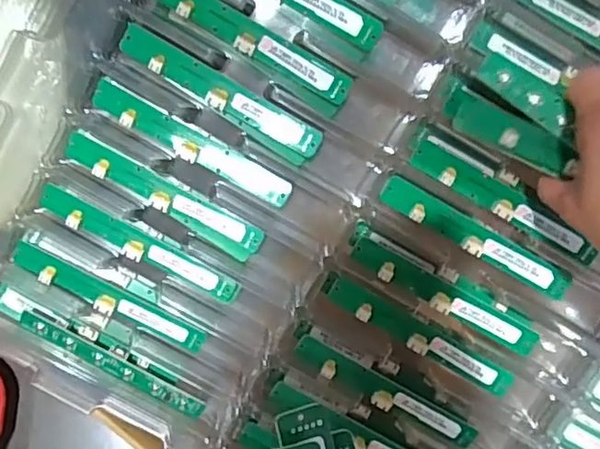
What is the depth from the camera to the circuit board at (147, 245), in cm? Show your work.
Edge pixels: (41, 195), (235, 297)
Physical size across the view ≈ 14.6 cm
Apparent size = √((235 - 41)² + (297 - 195)²) = 219 px
Focal length ≈ 600 px
Distance = focal length · physical size / apparent size = 600 · 14.6 / 219 = 40.0 cm
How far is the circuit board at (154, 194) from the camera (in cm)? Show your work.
Edge pixels: (67, 140), (258, 249)
Physical size across the view ≈ 14.4 cm
Apparent size = √((258 - 67)² + (249 - 140)²) = 220 px
Distance = focal length · physical size / apparent size = 600 · 14.4 / 220 = 39.3 cm
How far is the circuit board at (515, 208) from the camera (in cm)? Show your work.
Edge pixels: (413, 149), (595, 250)
Physical size across the view ≈ 13.6 cm
Apparent size = √((595 - 413)² + (250 - 149)²) = 208 px
Distance = focal length · physical size / apparent size = 600 · 13.6 / 208 = 39.2 cm
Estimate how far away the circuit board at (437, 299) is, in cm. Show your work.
Edge pixels: (352, 245), (536, 343)
Physical size across the view ≈ 14.1 cm
Apparent size = √((536 - 352)² + (343 - 245)²) = 208 px
Distance = focal length · physical size / apparent size = 600 · 14.1 / 208 = 40.7 cm
